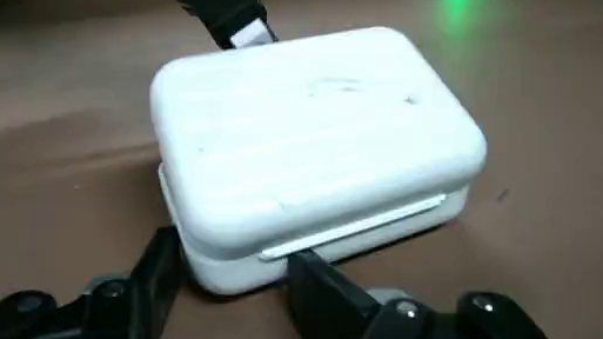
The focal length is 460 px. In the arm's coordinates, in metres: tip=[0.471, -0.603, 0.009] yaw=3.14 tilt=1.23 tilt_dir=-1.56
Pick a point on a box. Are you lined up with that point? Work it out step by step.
Box: pixel (315, 143)
Going straight down, the gripper lands at: (240, 251)
Gap right in the image ≈ 0.027 m
Gap up in the image ≈ 0.007 m
Image right, in the arm's axes = (cos(yaw), sin(yaw)) = (cos(3.14), sin(3.14)) = (-1.000, 0.002)
Image up, in the arm's axes = (-sin(yaw), cos(yaw)) = (-0.002, -1.000)
Move = gap right · image right + gap up · image up = 0.027 · (-1.000, 0.002) + 0.007 · (-0.002, -1.000) = (-0.027, -0.007) m
New position = tip + move = (0.471, -0.603) + (-0.027, -0.007) = (0.444, -0.610) m
Length of the move = √((-0.027)² + (-0.007)²) = 0.028 m
Lined up (within 0.02 m)? 0.028 ≥ 0.02, so no
